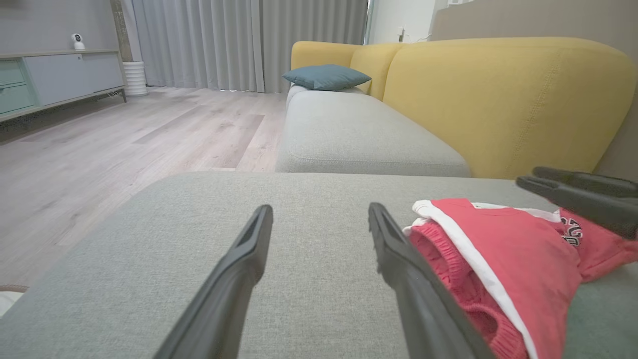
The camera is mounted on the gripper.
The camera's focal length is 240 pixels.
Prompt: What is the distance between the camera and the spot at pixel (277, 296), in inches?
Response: 9.0 in.

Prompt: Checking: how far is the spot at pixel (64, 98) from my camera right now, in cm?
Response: 173.8 cm.

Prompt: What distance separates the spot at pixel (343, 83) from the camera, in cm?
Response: 164.3 cm.

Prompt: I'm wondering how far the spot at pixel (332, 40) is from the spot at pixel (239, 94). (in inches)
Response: 58.1 in.

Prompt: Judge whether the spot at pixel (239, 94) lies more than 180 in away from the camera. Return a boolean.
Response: False

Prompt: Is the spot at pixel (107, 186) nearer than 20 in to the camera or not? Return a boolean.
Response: False

